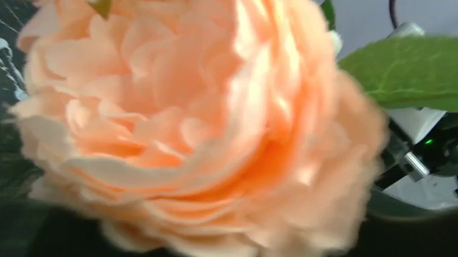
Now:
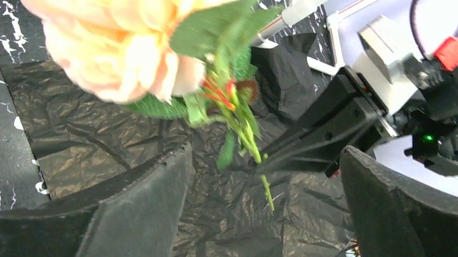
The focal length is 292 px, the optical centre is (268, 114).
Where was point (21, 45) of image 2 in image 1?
out of view
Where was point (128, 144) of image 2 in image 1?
hidden
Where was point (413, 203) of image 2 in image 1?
on the gripper
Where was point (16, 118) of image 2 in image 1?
out of view
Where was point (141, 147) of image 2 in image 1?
hidden
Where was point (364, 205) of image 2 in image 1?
on the gripper
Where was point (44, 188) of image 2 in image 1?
out of view
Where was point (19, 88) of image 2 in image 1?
out of view
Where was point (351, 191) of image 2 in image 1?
on the gripper
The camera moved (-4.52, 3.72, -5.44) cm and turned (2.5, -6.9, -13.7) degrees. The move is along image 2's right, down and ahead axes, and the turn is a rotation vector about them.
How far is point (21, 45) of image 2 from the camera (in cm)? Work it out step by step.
Match in image 1: out of view, so can't triangulate
Estimated depth: about 36.0 cm
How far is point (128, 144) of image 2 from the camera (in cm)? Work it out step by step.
Match in image 1: hidden, so can't triangulate
Estimated depth: about 42.1 cm
